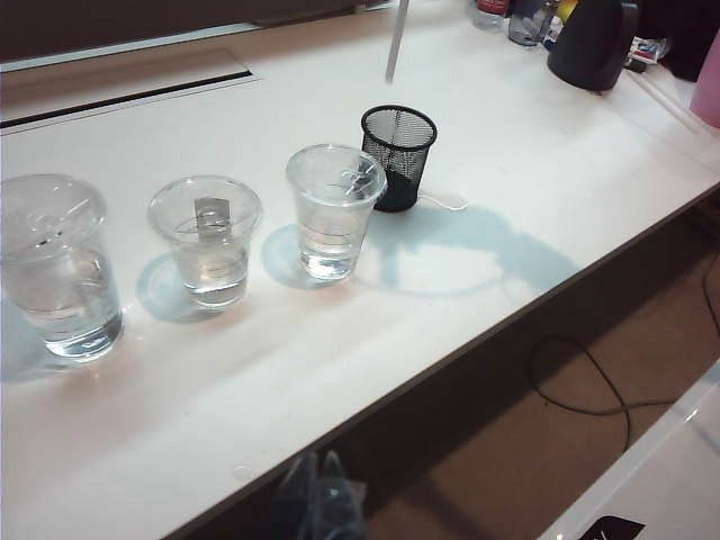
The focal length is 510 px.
Operator: what is distance of the spot at x=687, y=46 to the camera
In cm, please. Answer in JSON.
Robot: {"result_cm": 104.6}
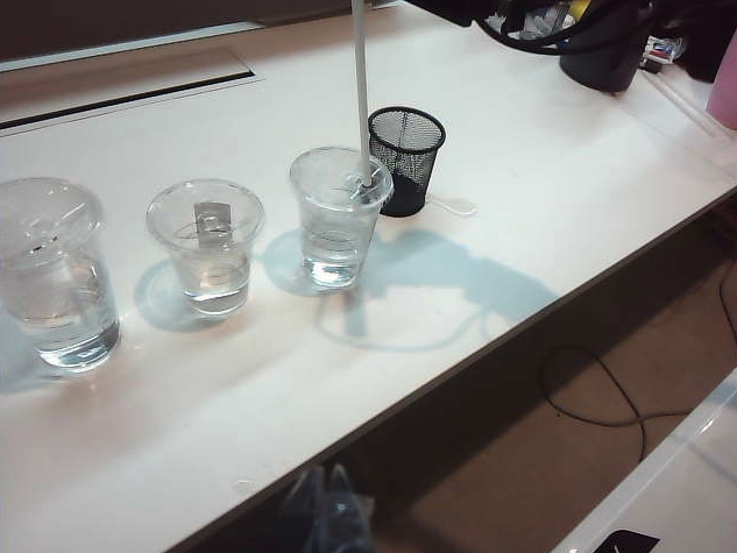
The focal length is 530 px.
Operator: what is distance of the spot at x=715, y=534 to the camera
In cm, please. Answer in JSON.
Robot: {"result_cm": 41.5}
